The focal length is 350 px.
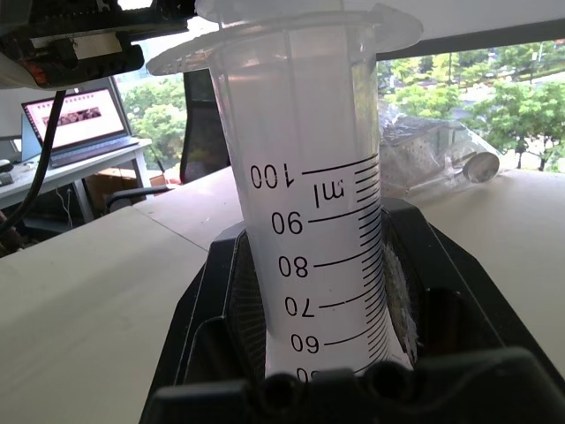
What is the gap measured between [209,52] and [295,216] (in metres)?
0.039

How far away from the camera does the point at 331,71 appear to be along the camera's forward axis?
6.9 centimetres

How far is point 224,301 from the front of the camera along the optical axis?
0.065 metres

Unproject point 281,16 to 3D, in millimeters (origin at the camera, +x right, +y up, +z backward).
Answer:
(1, 36, -64)

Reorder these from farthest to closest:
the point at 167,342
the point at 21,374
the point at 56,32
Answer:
the point at 21,374 → the point at 56,32 → the point at 167,342

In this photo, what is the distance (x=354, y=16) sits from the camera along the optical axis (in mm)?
67

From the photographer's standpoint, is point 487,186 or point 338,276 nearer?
point 338,276

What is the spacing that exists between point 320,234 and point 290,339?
30 millimetres

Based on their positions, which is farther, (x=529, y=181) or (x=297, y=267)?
(x=529, y=181)

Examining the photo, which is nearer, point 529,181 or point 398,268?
point 398,268

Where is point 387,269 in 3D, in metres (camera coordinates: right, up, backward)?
(0.026, -0.014, -0.084)

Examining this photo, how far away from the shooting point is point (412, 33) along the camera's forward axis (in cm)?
7.5

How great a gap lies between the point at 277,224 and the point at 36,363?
308 mm

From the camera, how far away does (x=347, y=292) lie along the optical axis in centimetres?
8.0

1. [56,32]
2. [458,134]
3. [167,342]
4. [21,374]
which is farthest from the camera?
[458,134]

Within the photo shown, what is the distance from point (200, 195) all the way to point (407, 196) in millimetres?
365

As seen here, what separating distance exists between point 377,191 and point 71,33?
117 millimetres

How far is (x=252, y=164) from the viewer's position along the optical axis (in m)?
0.074

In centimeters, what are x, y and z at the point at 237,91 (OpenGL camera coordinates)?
(-0.8, 2.5, -7.2)

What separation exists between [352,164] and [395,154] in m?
0.397

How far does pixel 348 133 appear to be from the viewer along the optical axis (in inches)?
2.81

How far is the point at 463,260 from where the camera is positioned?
66mm

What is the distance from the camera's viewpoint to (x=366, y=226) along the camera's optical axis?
0.078 metres
